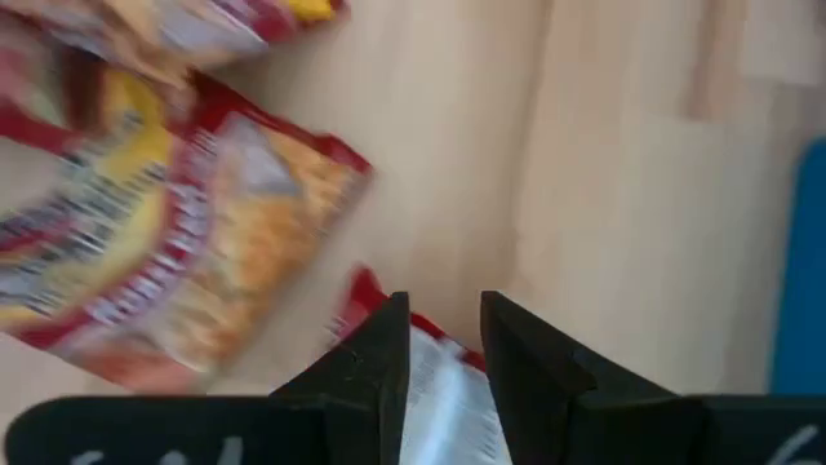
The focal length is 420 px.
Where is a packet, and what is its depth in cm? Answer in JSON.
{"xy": [201, 200], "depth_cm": 15.3}
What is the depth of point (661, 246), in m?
0.198
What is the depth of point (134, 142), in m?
0.153
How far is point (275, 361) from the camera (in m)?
0.193
